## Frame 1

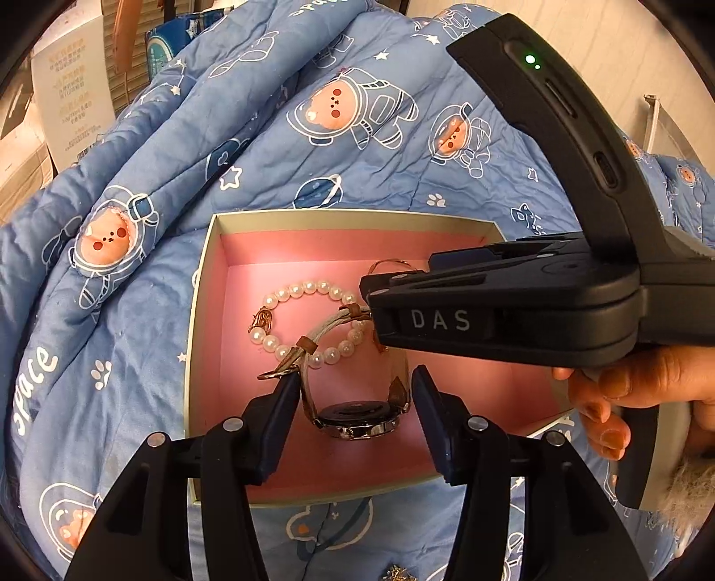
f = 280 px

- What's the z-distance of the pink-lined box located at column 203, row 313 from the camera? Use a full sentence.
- From where the picture was taken, the pink-lined box located at column 203, row 313 is about 120 millimetres away.
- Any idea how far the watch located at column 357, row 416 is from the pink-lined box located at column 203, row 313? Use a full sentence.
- In the real scene, the watch located at column 357, row 416 and the pink-lined box located at column 203, row 313 are separated by 88 millimetres, point to point.
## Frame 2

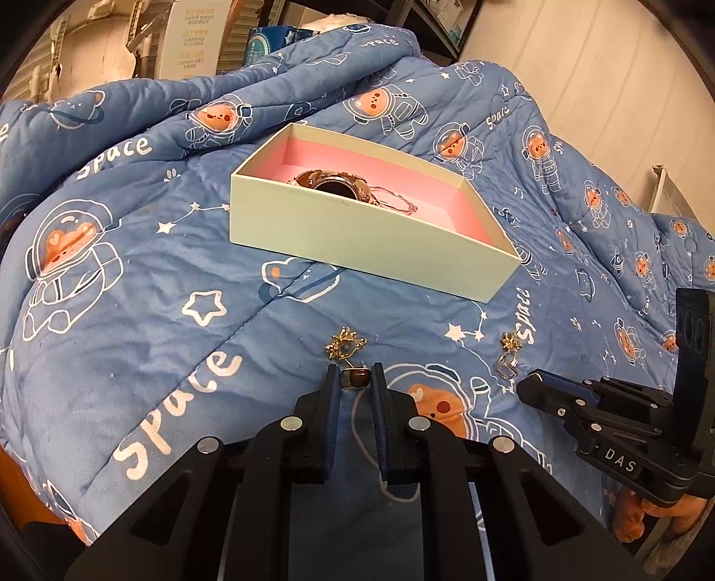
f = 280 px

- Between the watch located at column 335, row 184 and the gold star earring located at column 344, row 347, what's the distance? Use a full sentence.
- The straight-line distance between the watch located at column 335, row 184 and the gold star earring located at column 344, row 347 is 117 millimetres.
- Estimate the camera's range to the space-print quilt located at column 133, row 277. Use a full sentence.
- The distance between the lens and the space-print quilt located at column 133, row 277 is 110 millimetres.
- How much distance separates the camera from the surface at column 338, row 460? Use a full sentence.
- From the viewpoint of this photo, the surface at column 338, row 460 is 96 millimetres away.
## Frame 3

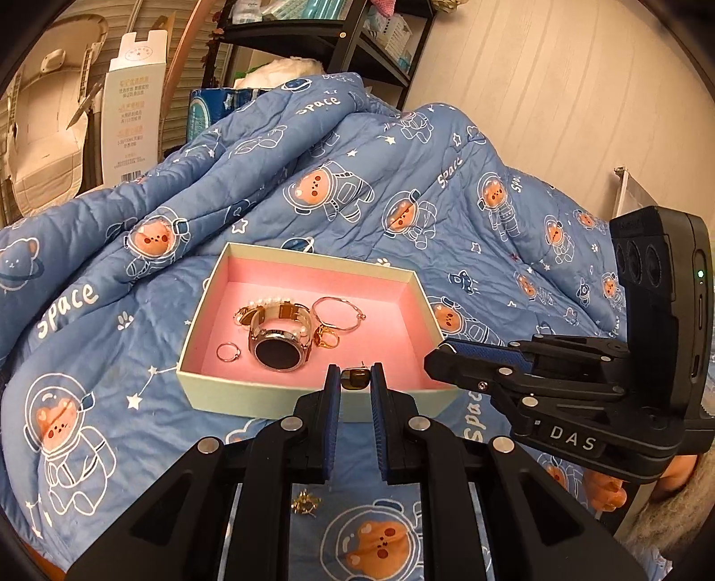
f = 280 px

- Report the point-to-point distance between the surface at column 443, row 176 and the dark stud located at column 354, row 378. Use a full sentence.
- The vector from the surface at column 443, row 176 to the dark stud located at column 354, row 378 has a length of 387 millimetres.
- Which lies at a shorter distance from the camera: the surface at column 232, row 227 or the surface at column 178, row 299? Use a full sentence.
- Depth-wise, of the surface at column 232, row 227 and the surface at column 178, row 299, the nearer is the surface at column 178, row 299.
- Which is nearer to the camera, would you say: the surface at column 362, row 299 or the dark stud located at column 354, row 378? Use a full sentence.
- From the camera's viewpoint, the closer of the surface at column 362, row 299 and the dark stud located at column 354, row 378 is the dark stud located at column 354, row 378.
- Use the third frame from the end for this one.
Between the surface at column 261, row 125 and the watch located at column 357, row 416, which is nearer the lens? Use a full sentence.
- Of the surface at column 261, row 125 and the watch located at column 357, row 416, the one nearer the lens is the watch located at column 357, row 416.
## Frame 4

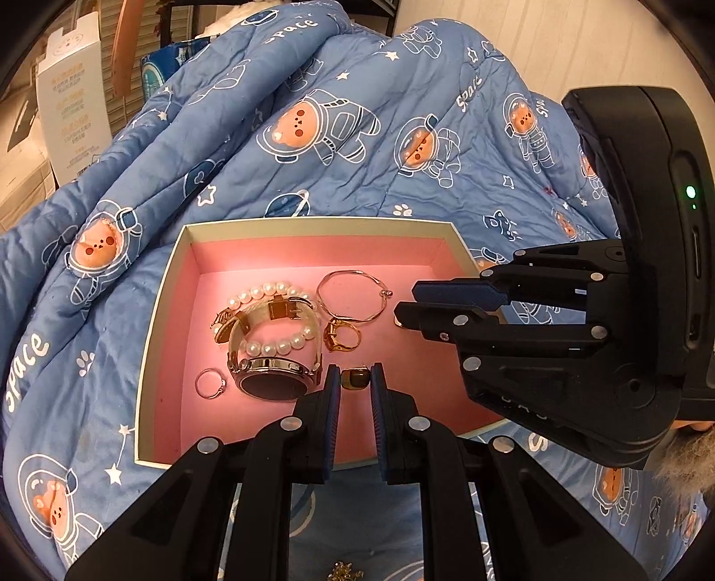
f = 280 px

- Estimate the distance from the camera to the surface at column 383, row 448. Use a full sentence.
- From the viewpoint of this photo, the surface at column 383, row 448 is 72 millimetres away.
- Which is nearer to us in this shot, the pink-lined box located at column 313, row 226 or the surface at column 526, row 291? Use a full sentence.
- Of the pink-lined box located at column 313, row 226 and the surface at column 526, row 291, the shallower in depth is the surface at column 526, row 291.
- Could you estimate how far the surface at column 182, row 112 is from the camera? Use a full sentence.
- The surface at column 182, row 112 lies at roughly 157 millimetres from the camera.
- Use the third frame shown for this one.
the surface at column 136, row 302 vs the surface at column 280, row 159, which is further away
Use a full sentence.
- Seen from the camera, of the surface at column 136, row 302 and the surface at column 280, row 159 the further one is the surface at column 280, row 159.
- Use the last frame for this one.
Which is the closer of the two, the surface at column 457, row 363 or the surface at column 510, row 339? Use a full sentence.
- Comparing the surface at column 457, row 363 and the surface at column 510, row 339, the smaller distance from the camera belongs to the surface at column 510, row 339.
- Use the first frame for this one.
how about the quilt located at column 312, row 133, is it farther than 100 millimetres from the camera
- Yep.
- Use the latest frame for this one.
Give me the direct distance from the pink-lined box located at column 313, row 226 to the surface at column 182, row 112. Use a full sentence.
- The distance of the pink-lined box located at column 313, row 226 from the surface at column 182, row 112 is about 165 millimetres.
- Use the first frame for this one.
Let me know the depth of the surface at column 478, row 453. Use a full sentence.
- By my estimate, the surface at column 478, row 453 is 63 millimetres from the camera.
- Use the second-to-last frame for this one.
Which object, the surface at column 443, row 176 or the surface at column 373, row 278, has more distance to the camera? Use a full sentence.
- Between the surface at column 443, row 176 and the surface at column 373, row 278, the greater distance from the camera belongs to the surface at column 443, row 176.
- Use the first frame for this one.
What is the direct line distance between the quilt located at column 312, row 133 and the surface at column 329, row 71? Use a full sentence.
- In the real scene, the quilt located at column 312, row 133 and the surface at column 329, row 71 are separated by 101 millimetres, point to point.
